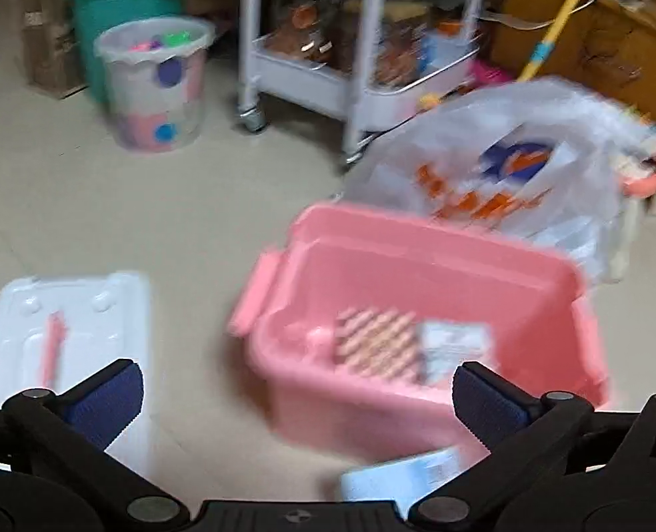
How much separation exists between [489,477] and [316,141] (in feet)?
2.707

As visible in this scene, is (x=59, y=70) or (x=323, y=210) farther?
(x=59, y=70)

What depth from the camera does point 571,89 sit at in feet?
1.419

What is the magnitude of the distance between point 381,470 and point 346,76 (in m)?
0.556

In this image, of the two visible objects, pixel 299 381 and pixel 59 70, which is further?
pixel 59 70

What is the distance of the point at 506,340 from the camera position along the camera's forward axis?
50.6 cm

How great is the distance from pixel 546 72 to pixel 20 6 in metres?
1.109

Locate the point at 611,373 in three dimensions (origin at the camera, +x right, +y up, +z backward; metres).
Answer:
(0.363, -0.139, -0.548)

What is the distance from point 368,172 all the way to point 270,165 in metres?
0.253

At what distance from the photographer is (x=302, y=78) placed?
0.734 metres

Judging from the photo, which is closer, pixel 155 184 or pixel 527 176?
pixel 527 176

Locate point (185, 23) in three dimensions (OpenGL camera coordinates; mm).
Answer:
(-243, 418, -757)

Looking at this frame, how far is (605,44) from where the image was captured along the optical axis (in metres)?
0.801

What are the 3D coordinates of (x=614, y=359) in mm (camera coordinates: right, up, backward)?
(377, -125, -567)

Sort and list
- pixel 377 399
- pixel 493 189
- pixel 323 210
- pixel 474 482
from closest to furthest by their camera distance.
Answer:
pixel 474 482 < pixel 377 399 < pixel 323 210 < pixel 493 189

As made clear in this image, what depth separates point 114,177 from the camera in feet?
2.350

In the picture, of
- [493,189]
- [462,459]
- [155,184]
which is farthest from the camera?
[155,184]

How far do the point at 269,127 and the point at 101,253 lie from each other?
0.407 meters

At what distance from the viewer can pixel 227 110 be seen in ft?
2.966

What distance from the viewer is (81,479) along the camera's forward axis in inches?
2.54

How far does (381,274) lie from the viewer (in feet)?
1.592

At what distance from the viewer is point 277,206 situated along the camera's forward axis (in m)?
0.707

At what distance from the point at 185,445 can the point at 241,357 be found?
4.62 inches
